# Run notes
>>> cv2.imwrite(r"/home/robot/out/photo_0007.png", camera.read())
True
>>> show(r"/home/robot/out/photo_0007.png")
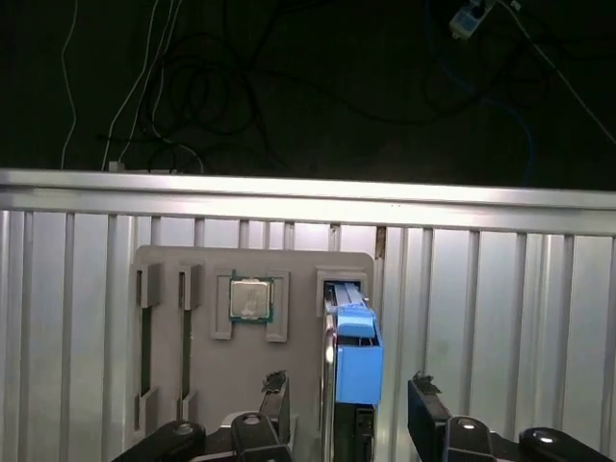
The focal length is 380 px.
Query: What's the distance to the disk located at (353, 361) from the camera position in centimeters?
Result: around 17.2 centimetres
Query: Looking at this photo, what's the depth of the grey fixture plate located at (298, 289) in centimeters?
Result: around 32.3 centimetres
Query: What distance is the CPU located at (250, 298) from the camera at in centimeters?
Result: around 31.4 centimetres
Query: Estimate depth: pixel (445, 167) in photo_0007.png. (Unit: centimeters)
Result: around 114.5 centimetres
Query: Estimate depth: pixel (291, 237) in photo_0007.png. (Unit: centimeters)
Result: around 33.3 centimetres
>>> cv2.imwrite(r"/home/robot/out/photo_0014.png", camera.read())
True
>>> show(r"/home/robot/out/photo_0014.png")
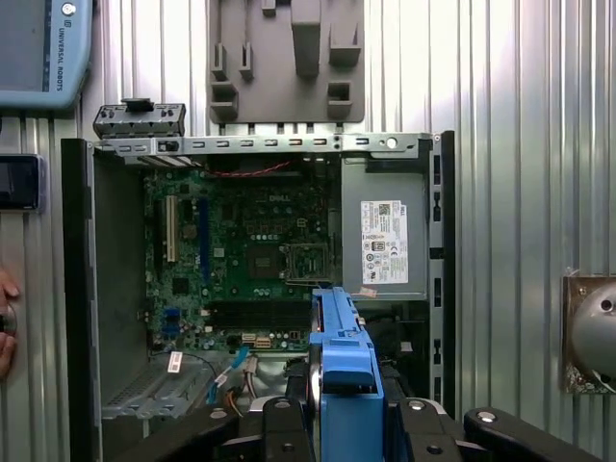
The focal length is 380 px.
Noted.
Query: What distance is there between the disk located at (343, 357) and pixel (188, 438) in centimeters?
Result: around 5.8 centimetres
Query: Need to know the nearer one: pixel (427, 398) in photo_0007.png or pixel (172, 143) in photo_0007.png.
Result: pixel (427, 398) in photo_0007.png
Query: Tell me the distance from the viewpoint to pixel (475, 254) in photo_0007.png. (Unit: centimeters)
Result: around 32.5 centimetres
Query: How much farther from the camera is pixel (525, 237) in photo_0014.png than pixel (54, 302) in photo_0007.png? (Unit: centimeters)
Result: 16.9 centimetres
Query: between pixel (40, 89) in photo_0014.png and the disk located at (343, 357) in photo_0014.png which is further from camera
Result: pixel (40, 89) in photo_0014.png
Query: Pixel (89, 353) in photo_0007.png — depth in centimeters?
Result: around 34.1 centimetres
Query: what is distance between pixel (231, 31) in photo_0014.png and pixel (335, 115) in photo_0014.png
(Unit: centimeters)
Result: around 17.9 centimetres
